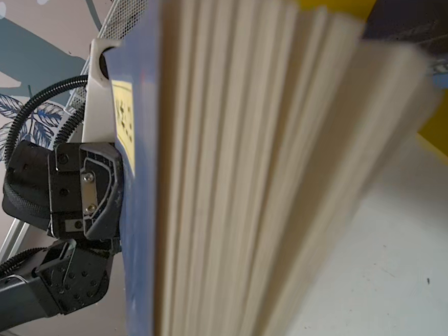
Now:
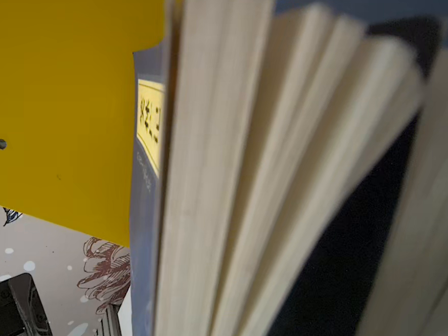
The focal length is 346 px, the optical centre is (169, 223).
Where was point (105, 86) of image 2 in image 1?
out of view
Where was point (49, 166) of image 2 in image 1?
out of view
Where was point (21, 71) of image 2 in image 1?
out of view
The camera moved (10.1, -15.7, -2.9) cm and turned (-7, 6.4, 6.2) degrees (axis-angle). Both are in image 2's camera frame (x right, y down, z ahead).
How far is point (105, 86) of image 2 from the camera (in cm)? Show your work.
In image 1: out of view, so can't triangulate
Estimated depth ≈ 21.8 cm
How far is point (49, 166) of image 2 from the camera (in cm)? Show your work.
In image 1: out of view, so can't triangulate
Estimated depth ≈ 22.5 cm
